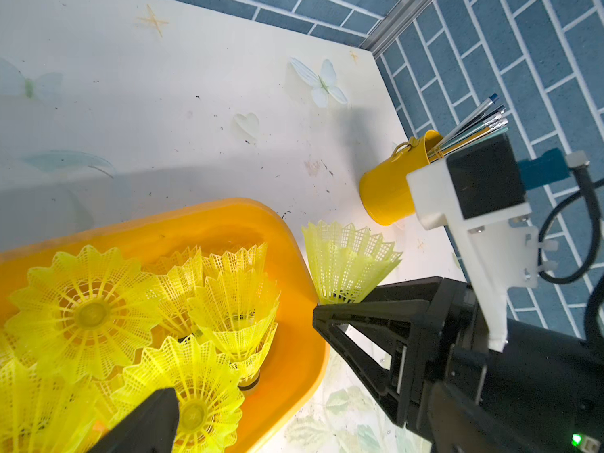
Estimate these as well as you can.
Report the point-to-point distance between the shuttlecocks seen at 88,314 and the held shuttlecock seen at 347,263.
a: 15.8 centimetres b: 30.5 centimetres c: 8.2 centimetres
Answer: a
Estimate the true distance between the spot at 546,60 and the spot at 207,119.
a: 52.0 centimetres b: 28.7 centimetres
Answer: a
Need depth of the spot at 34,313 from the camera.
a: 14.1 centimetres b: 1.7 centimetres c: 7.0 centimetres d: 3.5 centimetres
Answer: a
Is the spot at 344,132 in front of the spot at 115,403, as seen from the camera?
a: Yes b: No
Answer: b
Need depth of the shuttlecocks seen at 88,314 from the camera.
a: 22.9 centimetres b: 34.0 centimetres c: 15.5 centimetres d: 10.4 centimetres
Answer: c
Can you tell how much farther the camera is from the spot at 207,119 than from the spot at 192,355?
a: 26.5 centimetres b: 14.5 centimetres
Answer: b
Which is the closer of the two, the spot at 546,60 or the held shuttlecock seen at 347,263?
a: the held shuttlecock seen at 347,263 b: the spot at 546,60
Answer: a
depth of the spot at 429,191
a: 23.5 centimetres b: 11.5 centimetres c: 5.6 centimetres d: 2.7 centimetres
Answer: b
